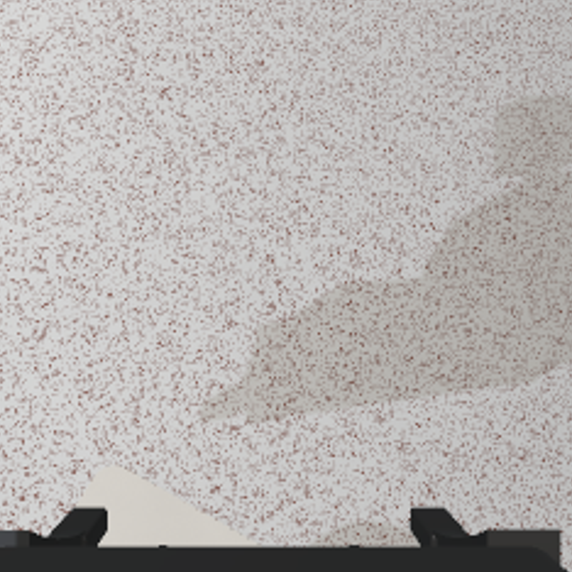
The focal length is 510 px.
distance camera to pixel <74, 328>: 19 centimetres.
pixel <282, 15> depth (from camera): 26 centimetres.
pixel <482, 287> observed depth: 26 centimetres.
